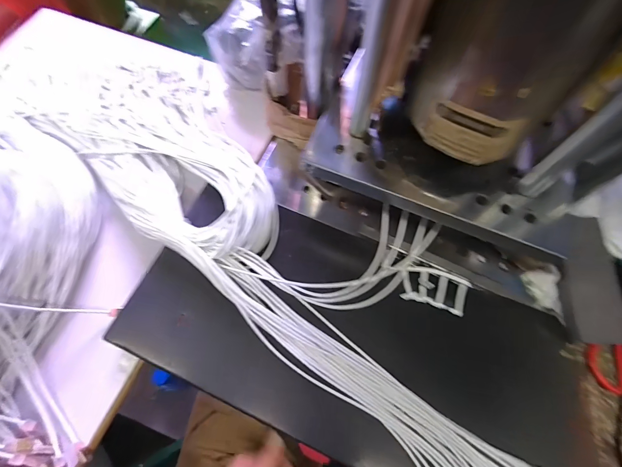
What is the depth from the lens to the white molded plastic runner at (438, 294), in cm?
41.6
